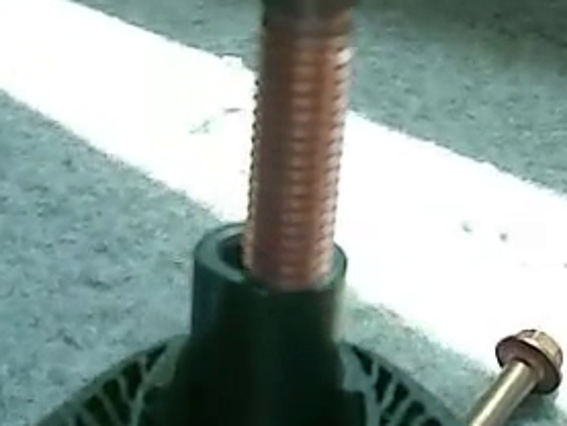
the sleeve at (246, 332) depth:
0.110 m.
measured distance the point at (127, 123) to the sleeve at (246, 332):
0.287 m.
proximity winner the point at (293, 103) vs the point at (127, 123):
The point at (293, 103).
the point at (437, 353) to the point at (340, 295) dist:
0.175 m.
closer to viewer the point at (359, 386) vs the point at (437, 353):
The point at (359, 386).
